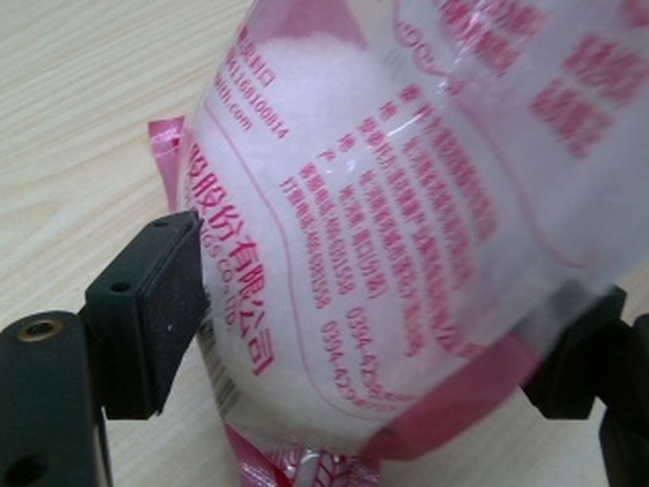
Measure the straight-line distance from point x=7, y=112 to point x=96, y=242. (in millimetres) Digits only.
91
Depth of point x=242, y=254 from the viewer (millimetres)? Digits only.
84
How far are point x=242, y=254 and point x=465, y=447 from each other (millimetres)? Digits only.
81
